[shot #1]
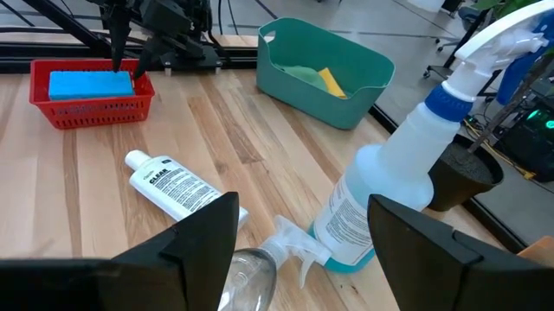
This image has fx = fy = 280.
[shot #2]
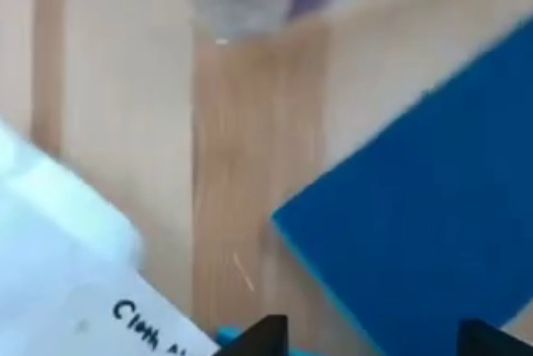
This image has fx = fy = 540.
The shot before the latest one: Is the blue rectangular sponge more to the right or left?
left
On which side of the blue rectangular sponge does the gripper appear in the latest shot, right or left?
left
